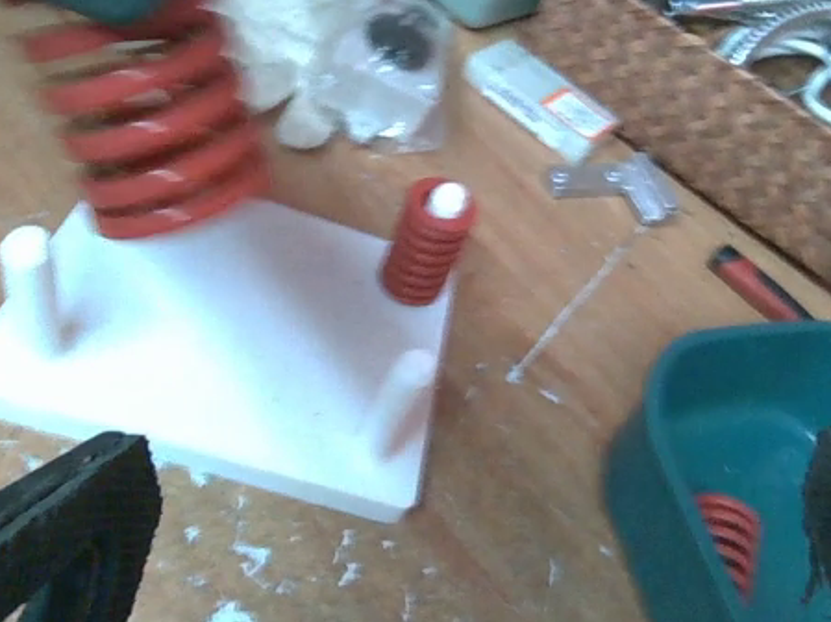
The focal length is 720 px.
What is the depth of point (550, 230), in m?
0.401
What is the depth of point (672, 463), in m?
0.243
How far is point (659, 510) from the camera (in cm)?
25.1
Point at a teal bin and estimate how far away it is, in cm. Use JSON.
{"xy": [741, 398], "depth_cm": 34.3}
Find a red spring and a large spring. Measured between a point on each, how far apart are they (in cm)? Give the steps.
Red spring: at (428, 241), depth ≈ 28.4 cm
Large spring: at (165, 139), depth ≈ 10.4 cm
Gap in the image plane ≈ 3.4 cm
Depth gap = 28.4 - 10.4 = 18.0 cm
Straight-line distance = √(gap in the image plane² + depth gap²) = √(3.4² + 18.0²) = 18.3 cm
